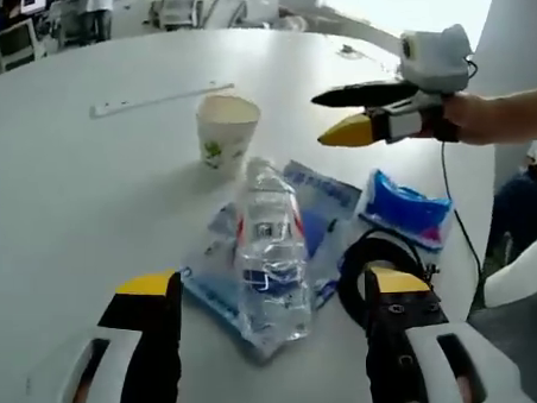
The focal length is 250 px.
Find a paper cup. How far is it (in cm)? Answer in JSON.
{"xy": [219, 138], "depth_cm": 26.4}
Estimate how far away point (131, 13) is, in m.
2.236
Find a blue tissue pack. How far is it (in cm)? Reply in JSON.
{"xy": [396, 207], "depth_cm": 28.9}
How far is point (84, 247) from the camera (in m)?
0.193
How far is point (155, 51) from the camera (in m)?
0.644
